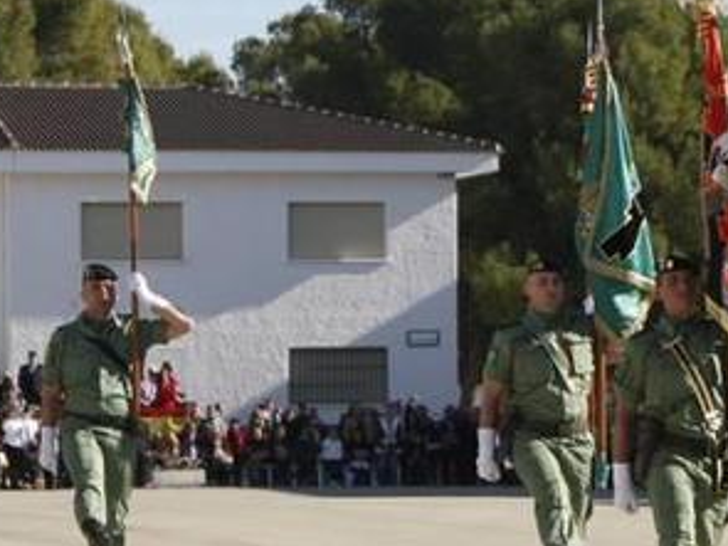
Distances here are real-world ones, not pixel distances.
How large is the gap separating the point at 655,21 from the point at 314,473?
2831cm

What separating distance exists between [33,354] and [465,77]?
72.3 ft

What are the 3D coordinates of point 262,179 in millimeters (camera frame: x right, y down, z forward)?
(-2042, -1894, 64078)

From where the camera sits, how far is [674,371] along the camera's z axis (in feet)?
49.3

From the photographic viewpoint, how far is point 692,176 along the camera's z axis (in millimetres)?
75159

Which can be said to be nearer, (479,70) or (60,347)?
(60,347)

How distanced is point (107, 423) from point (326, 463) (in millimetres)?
33017

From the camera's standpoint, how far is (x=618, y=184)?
64.2 feet

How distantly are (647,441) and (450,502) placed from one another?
77.3 ft

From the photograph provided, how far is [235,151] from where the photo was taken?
63.4 m

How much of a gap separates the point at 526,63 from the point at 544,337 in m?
62.5

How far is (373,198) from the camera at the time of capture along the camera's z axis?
64.9m

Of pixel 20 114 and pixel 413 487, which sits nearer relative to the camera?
pixel 413 487

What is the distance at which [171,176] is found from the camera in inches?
2498

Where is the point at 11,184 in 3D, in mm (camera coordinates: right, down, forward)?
(-6965, -1755, 62726)

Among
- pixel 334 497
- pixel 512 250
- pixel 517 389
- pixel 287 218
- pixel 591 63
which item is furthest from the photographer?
pixel 512 250

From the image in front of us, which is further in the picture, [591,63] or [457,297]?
[457,297]

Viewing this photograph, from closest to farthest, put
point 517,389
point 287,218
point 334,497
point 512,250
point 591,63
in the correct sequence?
point 517,389
point 591,63
point 334,497
point 287,218
point 512,250

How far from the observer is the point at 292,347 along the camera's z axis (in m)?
63.7

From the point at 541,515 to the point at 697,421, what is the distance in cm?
125

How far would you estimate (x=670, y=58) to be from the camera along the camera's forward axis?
7584 cm

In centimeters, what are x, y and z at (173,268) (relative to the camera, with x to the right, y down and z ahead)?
(-377, -10, 6312)

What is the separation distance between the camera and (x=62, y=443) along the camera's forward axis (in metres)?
18.6
